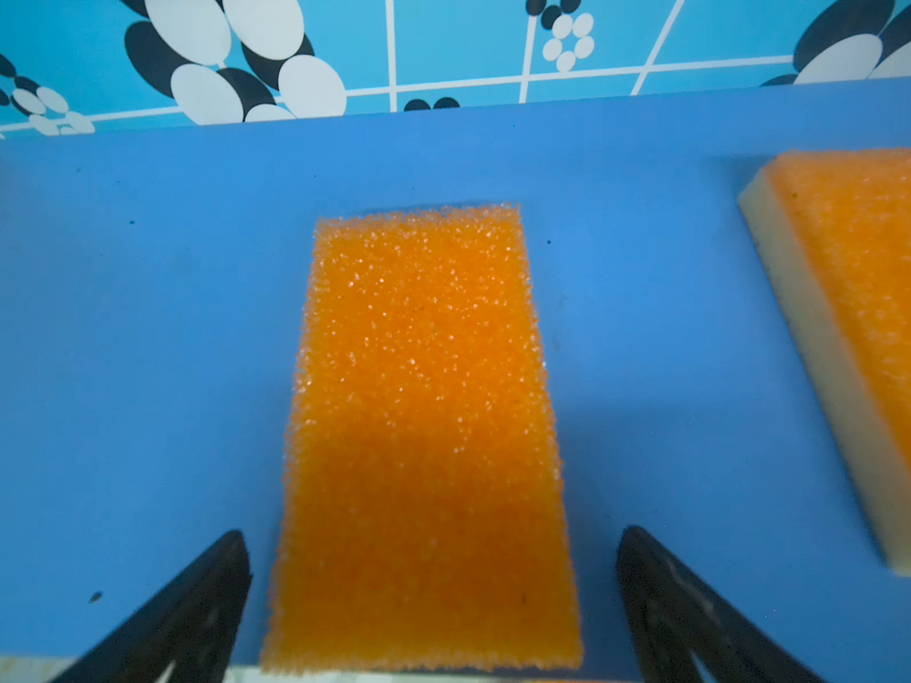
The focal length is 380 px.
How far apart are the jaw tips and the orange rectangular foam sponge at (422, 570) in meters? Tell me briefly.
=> I estimate 0.009 m.
